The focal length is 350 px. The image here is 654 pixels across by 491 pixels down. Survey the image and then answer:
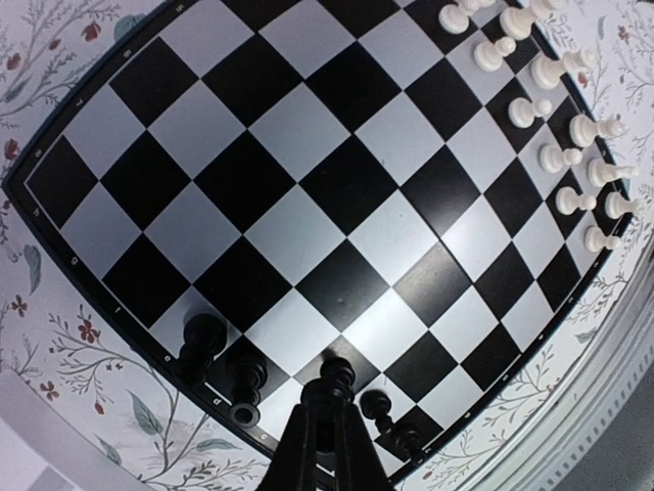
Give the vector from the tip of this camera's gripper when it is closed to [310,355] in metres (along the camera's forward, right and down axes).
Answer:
(0.062, -0.007, 0.001)

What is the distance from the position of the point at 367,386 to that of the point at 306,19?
176 millimetres

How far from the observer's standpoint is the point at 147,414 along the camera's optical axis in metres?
0.164

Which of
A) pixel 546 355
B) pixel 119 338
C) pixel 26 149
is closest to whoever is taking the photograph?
pixel 26 149

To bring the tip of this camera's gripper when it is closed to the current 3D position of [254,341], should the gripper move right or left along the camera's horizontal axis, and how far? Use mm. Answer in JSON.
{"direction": "left", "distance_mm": 32}

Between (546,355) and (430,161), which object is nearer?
(430,161)

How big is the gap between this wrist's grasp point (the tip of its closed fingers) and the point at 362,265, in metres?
0.074

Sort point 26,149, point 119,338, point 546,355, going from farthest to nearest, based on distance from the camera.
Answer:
point 546,355 → point 119,338 → point 26,149

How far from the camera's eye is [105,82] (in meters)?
0.125

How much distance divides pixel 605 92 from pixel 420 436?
0.893 ft

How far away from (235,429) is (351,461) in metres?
0.114

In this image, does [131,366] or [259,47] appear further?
[131,366]

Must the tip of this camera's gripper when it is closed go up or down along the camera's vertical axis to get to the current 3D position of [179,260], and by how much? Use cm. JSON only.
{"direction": "up", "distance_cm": 4.3}

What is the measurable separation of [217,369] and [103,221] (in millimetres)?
85

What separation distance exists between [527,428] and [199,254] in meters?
0.260

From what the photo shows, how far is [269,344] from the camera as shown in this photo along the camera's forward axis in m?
0.152

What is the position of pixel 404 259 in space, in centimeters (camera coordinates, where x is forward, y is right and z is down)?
(15.6, 3.6, 0.9)

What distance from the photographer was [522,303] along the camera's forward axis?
0.565ft

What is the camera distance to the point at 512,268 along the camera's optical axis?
0.168 metres

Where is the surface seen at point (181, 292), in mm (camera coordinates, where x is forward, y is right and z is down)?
(142, -62, 22)

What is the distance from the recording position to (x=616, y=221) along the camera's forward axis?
18.0 cm

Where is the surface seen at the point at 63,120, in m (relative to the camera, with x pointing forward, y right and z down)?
(0.124, -0.120, -0.056)

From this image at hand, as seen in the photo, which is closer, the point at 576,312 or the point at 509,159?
the point at 509,159

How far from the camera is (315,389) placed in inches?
3.98

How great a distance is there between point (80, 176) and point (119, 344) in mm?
88

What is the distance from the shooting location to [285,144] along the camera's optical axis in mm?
142

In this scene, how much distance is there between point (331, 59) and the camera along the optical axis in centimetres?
14.0
